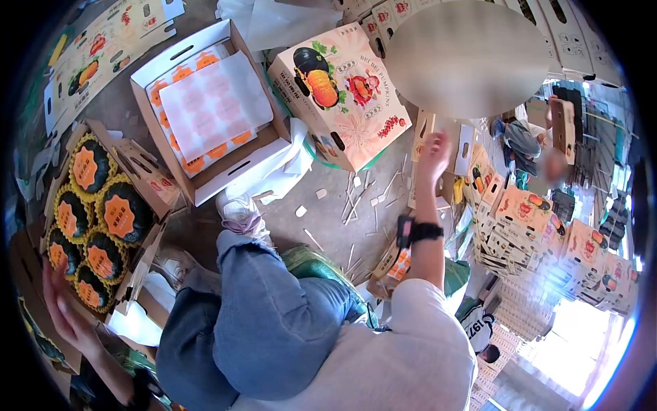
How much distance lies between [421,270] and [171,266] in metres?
0.612

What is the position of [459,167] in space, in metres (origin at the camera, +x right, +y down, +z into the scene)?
(0.554, -0.182, 0.732)

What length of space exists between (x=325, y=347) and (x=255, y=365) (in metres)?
0.096

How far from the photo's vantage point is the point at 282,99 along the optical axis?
1.515ft

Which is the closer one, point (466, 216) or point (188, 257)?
point (188, 257)

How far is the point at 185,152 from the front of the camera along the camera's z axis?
405 millimetres

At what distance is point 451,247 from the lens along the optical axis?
1.083 m

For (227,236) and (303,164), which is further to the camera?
(303,164)

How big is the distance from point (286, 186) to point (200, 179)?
231 mm

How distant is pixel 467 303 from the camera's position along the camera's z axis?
54.38 inches

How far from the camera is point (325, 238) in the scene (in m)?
0.674

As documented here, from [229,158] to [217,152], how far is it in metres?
0.041

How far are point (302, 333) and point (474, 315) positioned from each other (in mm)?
1724

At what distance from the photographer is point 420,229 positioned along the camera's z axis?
396 mm

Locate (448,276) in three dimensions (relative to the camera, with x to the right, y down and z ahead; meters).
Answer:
(0.552, 0.290, 0.798)

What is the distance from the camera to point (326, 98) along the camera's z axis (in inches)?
15.12

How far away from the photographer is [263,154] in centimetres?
47.1

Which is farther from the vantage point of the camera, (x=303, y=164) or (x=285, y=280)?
(x=303, y=164)

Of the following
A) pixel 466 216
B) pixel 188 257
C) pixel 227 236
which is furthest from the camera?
pixel 466 216

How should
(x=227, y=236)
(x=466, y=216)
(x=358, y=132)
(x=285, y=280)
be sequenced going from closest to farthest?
(x=285, y=280) → (x=227, y=236) → (x=358, y=132) → (x=466, y=216)

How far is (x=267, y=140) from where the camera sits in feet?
1.639

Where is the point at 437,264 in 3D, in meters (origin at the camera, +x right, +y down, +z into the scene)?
(0.211, 0.100, 0.351)

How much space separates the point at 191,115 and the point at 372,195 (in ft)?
1.954
